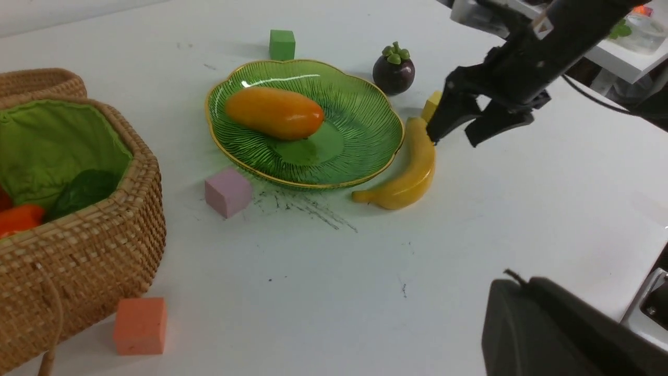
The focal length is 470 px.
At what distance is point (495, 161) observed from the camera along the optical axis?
2.192 ft

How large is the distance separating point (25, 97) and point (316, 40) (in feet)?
1.635

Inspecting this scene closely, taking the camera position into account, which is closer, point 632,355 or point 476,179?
point 632,355

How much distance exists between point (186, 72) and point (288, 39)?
15.8cm

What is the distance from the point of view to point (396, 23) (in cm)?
90.2

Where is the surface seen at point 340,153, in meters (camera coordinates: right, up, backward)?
(0.003, 0.052, -0.610)

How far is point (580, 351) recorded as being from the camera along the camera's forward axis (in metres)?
0.083

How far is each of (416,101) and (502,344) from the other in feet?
2.167

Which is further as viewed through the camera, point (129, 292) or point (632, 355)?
point (129, 292)

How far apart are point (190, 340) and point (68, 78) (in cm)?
32.7

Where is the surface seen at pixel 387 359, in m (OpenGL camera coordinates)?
(0.047, -0.154, -0.442)

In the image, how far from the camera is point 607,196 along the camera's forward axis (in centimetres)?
65.6

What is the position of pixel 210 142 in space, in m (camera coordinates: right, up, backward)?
(-0.159, 0.064, -0.589)

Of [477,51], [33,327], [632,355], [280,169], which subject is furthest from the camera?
[477,51]

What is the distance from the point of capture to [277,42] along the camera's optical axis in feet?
2.297

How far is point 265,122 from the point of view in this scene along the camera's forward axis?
0.570m

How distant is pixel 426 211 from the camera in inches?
22.79

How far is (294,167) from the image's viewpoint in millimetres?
576

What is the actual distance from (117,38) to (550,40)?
0.604 m

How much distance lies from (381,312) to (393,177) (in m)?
0.183

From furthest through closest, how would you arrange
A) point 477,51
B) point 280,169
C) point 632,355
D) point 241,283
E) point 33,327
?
point 477,51 > point 280,169 > point 241,283 > point 33,327 > point 632,355

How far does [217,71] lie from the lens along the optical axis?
0.699m

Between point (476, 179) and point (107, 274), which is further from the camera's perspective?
point (476, 179)
